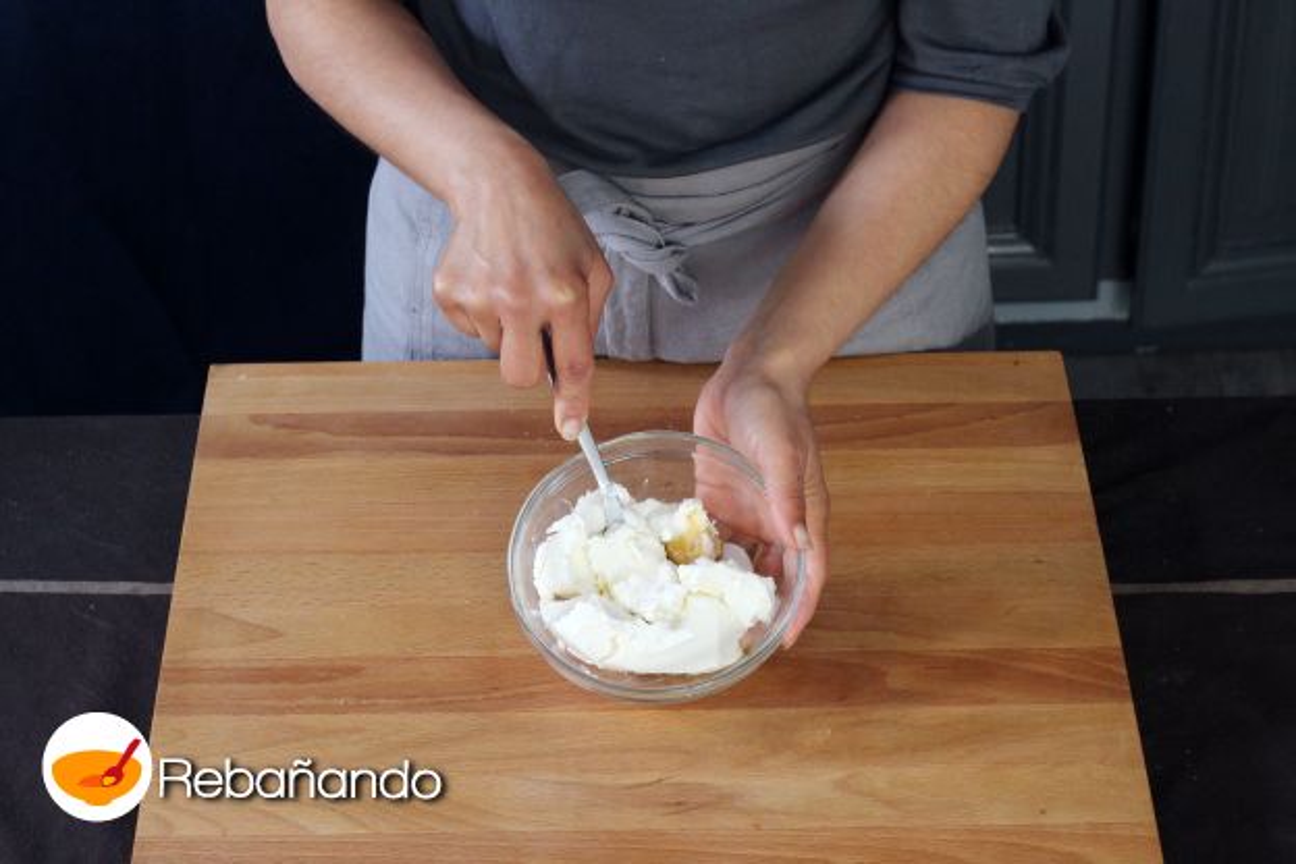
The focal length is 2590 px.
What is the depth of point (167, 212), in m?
2.23
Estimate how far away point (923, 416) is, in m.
1.57
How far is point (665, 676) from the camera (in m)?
1.40
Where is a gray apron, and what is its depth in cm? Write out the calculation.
Location: (676, 262)
Edge pixels: (370, 262), (987, 262)
Apparent span = 987 − 370 = 617 px
True span ≈ 39.8 cm
Depth = focal length × true span / apparent span = 2590 × 39.8 / 617 = 167.1 cm
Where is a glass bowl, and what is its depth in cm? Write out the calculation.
Location: (661, 482)
Edge pixels: (509, 574), (775, 532)
Apparent span = √((775 − 509)² + (574 − 532)²) = 269 px
True span ≈ 15.4 cm
Depth = focal length × true span / apparent span = 2590 × 15.4 / 269 = 148.3 cm
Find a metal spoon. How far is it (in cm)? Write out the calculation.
Location: (586, 445)
Edge pixels: (541, 331), (617, 522)
Apparent span = √((617 − 541)² + (522 − 331)²) = 206 px
True span ≈ 11.6 cm
Depth = focal length × true span / apparent span = 2590 × 11.6 / 206 = 145.8 cm
